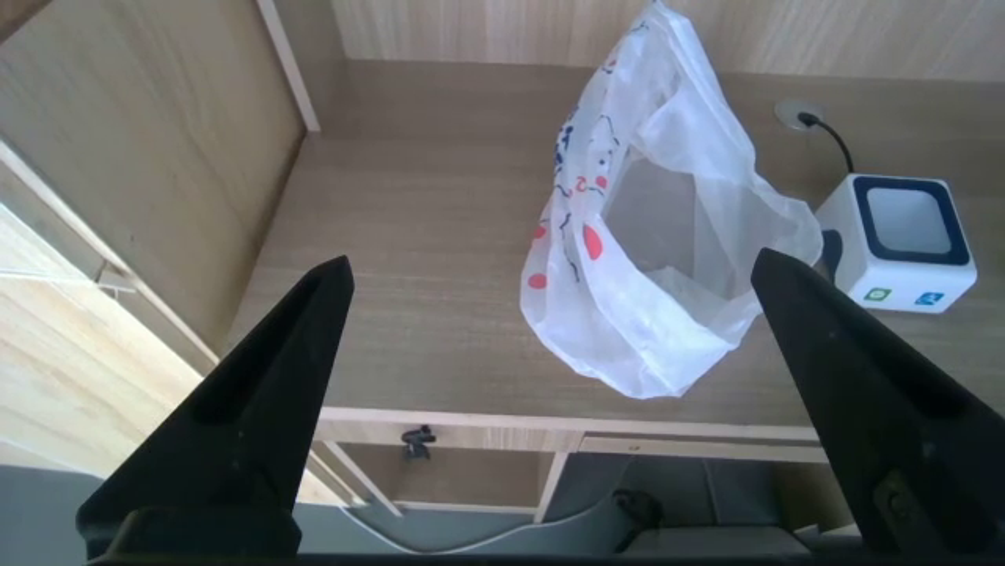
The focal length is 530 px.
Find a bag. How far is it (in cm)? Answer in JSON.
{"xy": [665, 214], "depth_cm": 52.2}
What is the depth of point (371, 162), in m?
0.567
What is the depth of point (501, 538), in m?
1.003
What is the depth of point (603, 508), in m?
1.031
